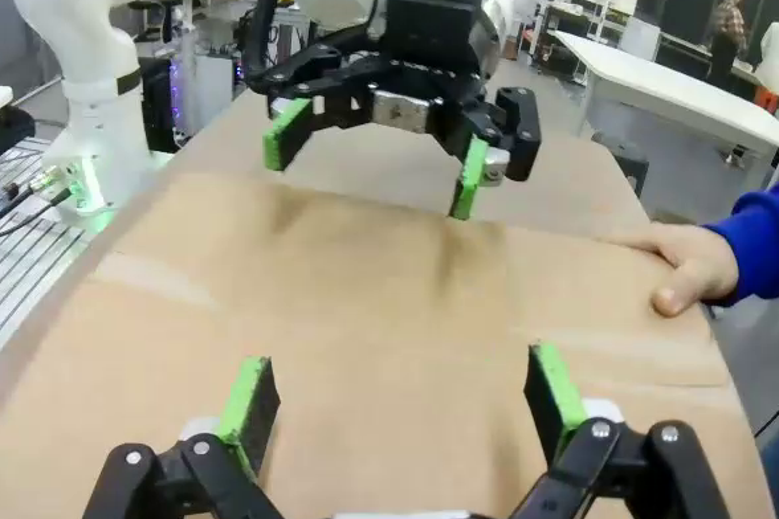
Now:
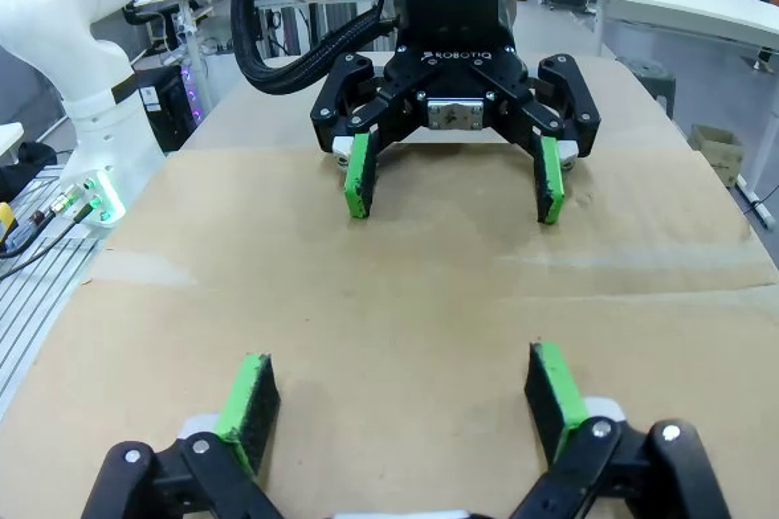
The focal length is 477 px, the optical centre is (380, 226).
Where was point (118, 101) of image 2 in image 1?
[120, 92]
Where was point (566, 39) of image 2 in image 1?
[545, 101]
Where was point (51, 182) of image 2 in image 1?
[29, 155]
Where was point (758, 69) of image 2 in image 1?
[730, 163]
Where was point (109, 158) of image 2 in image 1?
[97, 147]
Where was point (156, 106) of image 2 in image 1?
[141, 97]
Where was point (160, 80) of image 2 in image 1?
[149, 70]
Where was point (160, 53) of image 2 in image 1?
[152, 42]
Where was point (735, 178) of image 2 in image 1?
hidden
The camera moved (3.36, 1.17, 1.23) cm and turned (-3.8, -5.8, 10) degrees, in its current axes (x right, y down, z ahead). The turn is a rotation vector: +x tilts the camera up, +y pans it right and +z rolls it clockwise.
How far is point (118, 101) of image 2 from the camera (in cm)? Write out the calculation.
Same point in image 1: (120, 92)
Lens distortion: too large to triangulate
Depth by eye ≈ 54.7 cm
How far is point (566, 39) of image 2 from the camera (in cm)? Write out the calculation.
Same point in image 1: (545, 101)
Lens distortion: too large to triangulate
Depth by eye ≈ 321.2 cm
